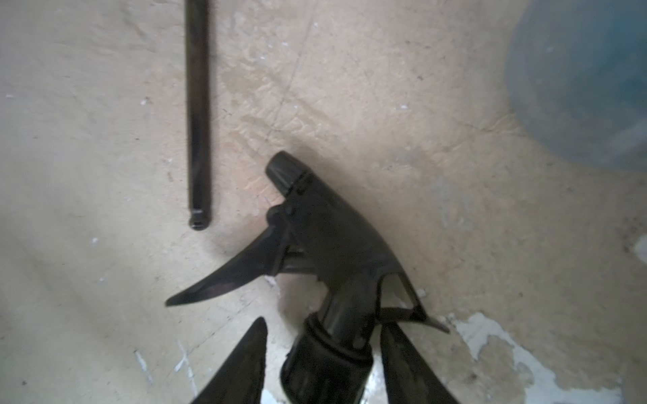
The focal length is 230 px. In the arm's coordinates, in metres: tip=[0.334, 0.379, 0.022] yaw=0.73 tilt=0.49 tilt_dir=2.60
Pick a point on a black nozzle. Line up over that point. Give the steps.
Black nozzle: pixel (325, 237)
Where the gripper would land: (323, 331)
Offset right in the picture ≈ 0.002 m
Offset up in the picture ≈ 0.037 m
Picture right, in the arm's axes = (cos(yaw), sin(yaw)) = (cos(0.73), sin(0.73)) = (0.745, 0.667)
Picture up, in the arm's axes = (-sin(yaw), cos(yaw)) = (-0.667, 0.745)
Move = offset right * picture right + offset up * picture up = 0.002 * (0.745, 0.667) + 0.037 * (-0.667, 0.745) = (-0.023, 0.029) m
Goal = tip + move = (0.334, 0.379) + (-0.023, 0.029) = (0.311, 0.408) m
Length of the move = sqrt((-0.023)^2 + 0.029^2) = 0.037 m
Already lined up (within 0.02 m)? 0.037 >= 0.02, so no
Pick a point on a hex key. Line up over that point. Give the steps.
Hex key: pixel (199, 112)
Where the gripper would land: (323, 331)
Offset right in the picture ≈ -0.060 m
Offset up in the picture ≈ 0.089 m
Picture right, in the arm's axes = (cos(yaw), sin(yaw)) = (cos(0.73), sin(0.73)) = (0.745, 0.667)
Picture up, in the arm's axes = (-sin(yaw), cos(yaw)) = (-0.667, 0.745)
Move = offset right * picture right + offset up * picture up = -0.060 * (0.745, 0.667) + 0.089 * (-0.667, 0.745) = (-0.104, 0.026) m
Goal = tip + move = (0.334, 0.379) + (-0.104, 0.026) = (0.230, 0.405) m
Length of the move = sqrt((-0.104)^2 + 0.026^2) = 0.107 m
Already lined up (within 0.02 m)? 0.107 >= 0.02, so no
